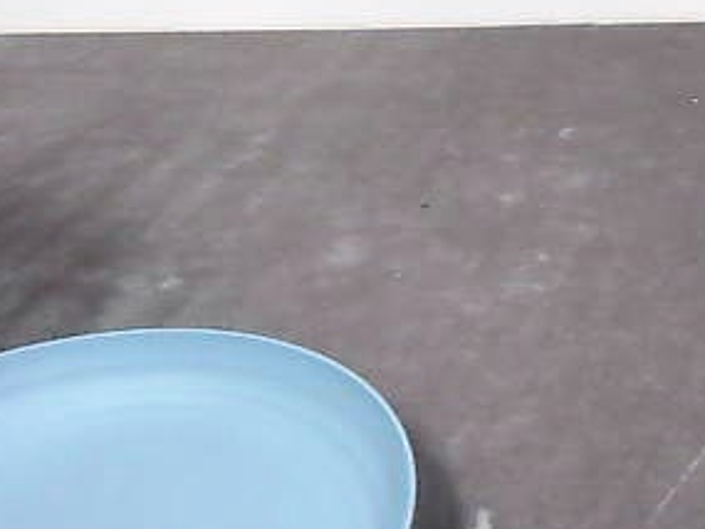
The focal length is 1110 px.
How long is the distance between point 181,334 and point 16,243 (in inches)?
6.86

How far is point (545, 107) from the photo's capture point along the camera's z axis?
0.611 m

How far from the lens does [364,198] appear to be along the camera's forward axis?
531 mm

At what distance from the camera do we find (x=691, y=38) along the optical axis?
0.689 meters

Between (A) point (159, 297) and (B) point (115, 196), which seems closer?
(A) point (159, 297)

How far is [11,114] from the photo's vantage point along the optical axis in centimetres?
69.5

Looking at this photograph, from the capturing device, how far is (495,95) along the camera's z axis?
636 mm

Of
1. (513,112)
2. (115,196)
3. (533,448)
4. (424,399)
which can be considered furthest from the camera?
(513,112)

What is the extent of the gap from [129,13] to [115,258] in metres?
0.372

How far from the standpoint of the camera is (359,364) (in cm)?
40.4

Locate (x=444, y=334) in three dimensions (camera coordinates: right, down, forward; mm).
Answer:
(34, 26, 413)

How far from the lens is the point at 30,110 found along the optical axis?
0.701m

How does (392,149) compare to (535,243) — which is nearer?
(535,243)

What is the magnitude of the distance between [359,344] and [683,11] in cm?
41.5

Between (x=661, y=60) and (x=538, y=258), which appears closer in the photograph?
(x=538, y=258)

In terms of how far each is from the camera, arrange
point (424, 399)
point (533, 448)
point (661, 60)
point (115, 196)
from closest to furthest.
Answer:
1. point (533, 448)
2. point (424, 399)
3. point (115, 196)
4. point (661, 60)

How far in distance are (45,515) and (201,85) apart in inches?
16.31

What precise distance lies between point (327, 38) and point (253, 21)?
0.212 ft

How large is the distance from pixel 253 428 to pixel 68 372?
0.232 ft

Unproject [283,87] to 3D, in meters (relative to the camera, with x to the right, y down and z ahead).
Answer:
(-0.040, -0.105, 0.690)

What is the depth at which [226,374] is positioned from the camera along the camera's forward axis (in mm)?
381

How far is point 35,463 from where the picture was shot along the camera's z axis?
363 mm

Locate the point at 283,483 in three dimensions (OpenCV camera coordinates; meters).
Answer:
(-0.021, 0.067, 0.338)
